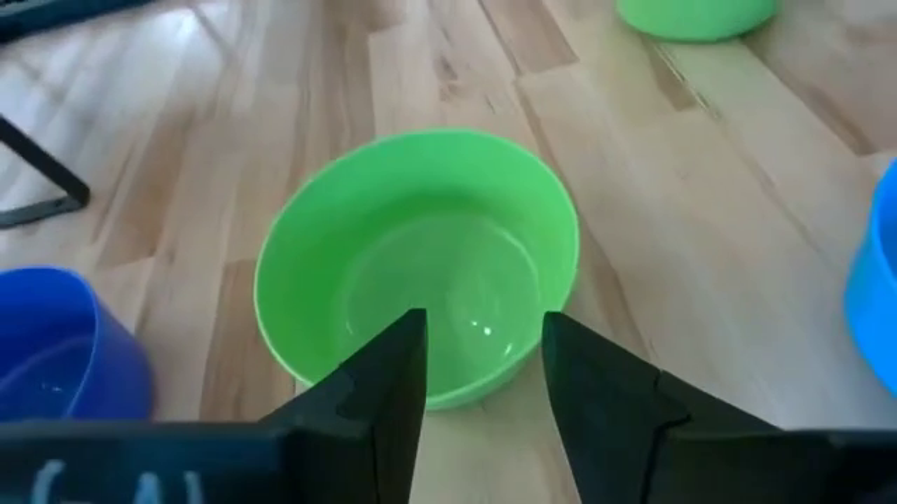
Operator: If you cut the picture in two and binned the half without the green bowl at (723, 21), which half, left or right, did you bin?
A) left B) right
Robot: A
Operator: Which way should the camera pan to push the small blue plastic bowl at (53, 364) out of the frame as quickly as possible: left or right?
A) left B) right
Robot: B
Operator: Pushed sideways the short way to the frame's border, which border does the small blue plastic bowl at (53, 364) hit, left or right?
A) right B) left
Robot: B
Operator: If I add a logo on one half, which half makes it overlap the green bowl at (723, 21), left or right?
A) left B) right
Robot: B
